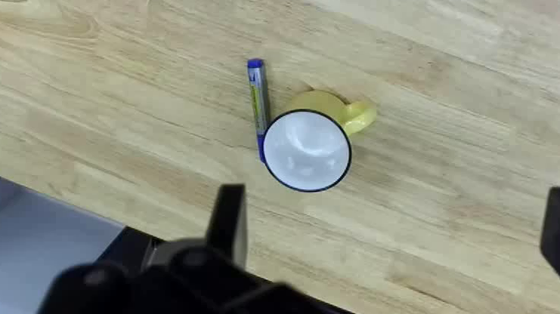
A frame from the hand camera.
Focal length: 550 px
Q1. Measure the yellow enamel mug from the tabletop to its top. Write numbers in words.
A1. nine centimetres

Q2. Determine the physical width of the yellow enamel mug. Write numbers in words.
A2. nine centimetres

